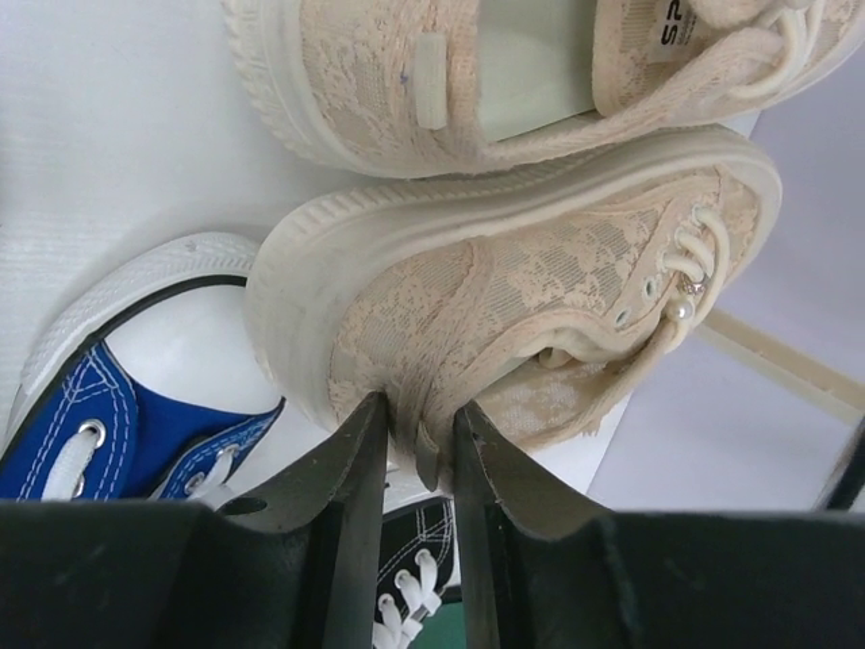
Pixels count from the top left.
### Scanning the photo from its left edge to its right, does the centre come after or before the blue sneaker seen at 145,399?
after

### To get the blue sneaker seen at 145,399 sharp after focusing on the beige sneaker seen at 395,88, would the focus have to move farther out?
yes

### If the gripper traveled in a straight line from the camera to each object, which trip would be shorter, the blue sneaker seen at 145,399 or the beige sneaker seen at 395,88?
the beige sneaker

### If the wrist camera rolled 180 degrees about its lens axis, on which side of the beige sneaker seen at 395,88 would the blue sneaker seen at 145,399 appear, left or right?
right

